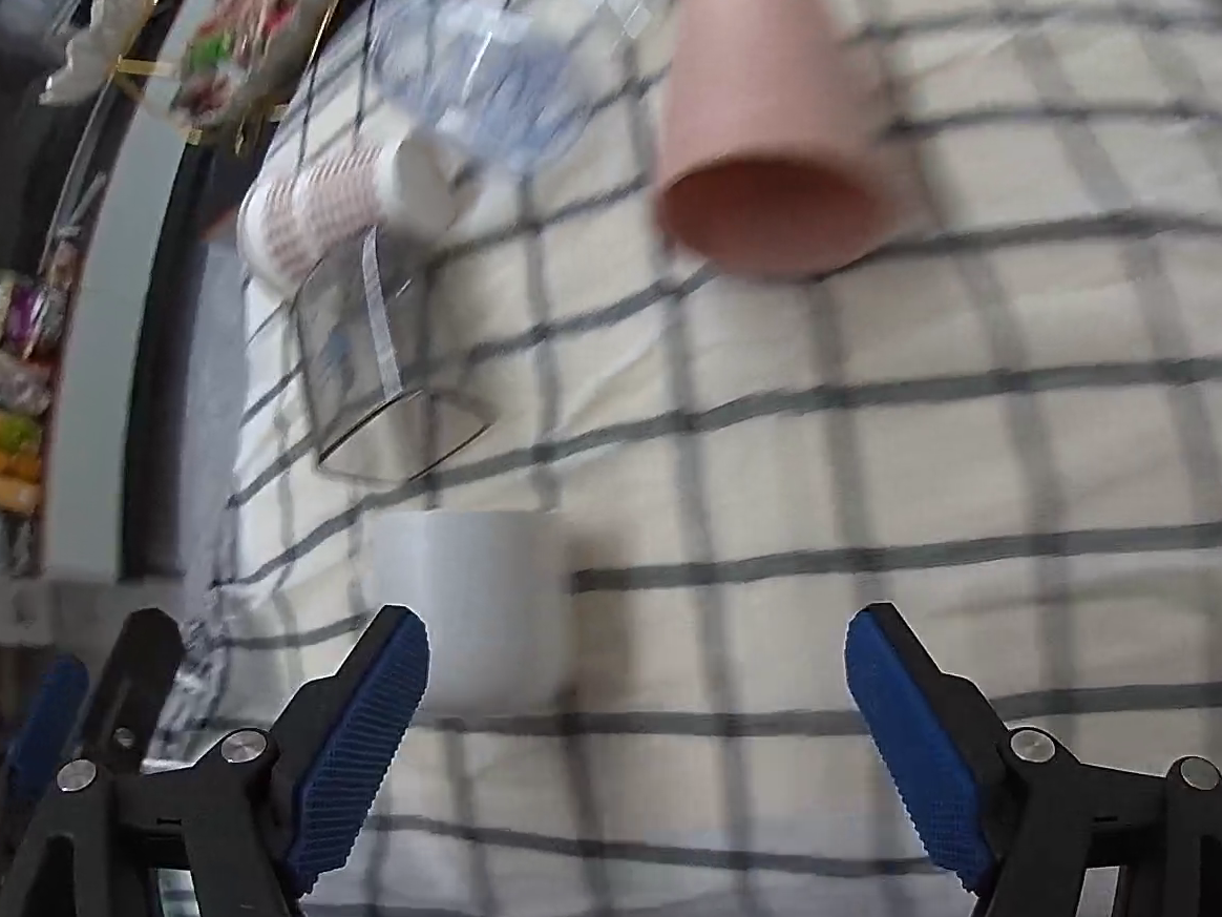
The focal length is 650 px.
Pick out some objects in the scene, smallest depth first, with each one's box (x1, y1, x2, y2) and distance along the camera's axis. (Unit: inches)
1. white cup: [368, 510, 573, 718], 7.0 in
2. clear glass cup: [291, 229, 492, 485], 8.5 in
3. clear plastic cup: [372, 1, 591, 174], 8.5 in
4. white patterned paper cup: [294, 132, 456, 265], 9.7 in
5. pink cup: [238, 133, 456, 298], 10.1 in
6. white patterned paper cup: [237, 175, 318, 299], 10.2 in

